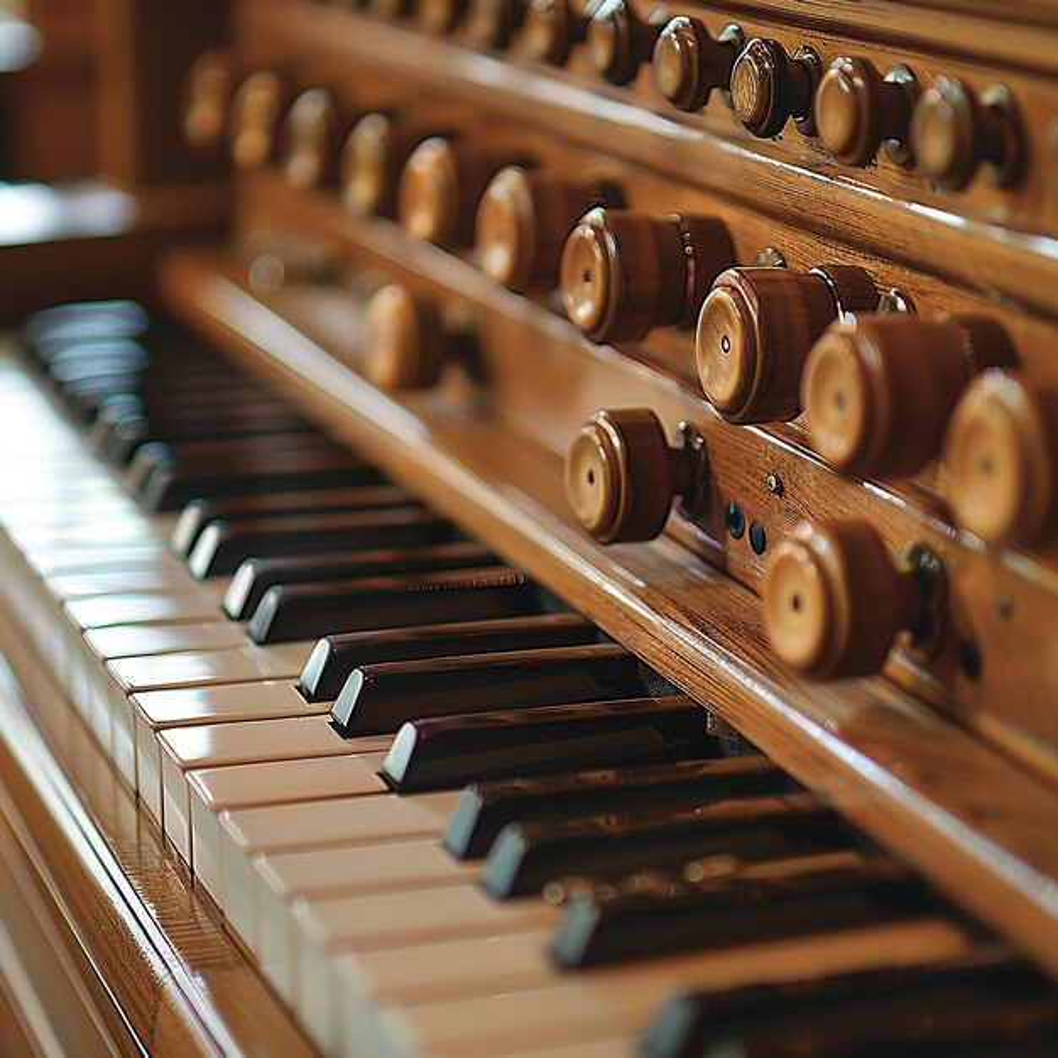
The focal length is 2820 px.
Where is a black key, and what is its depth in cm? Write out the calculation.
Position in the image: (734, 911)
Edges: (555, 938), (933, 894)
Apparent size = √((933 − 555)² + (938 − 894)²) = 381 px
Actual size ≈ 7.5 cm
Distance = focal length × actual size ÷ apparent size = 2820 × 7.5 ÷ 381 = 55.5 cm
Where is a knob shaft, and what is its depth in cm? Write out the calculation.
Position in the image: (893, 387)
Edges: (812, 438), (994, 321)
Apparent size = √((994 − 812)² + (438 − 321)²) = 216 px
Actual size ≈ 4.3 cm
Distance = focal length × actual size ÷ apparent size = 2820 × 4.3 ÷ 216 = 56.1 cm
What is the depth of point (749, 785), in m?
0.61
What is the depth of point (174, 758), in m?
0.64
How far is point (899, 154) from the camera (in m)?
0.59
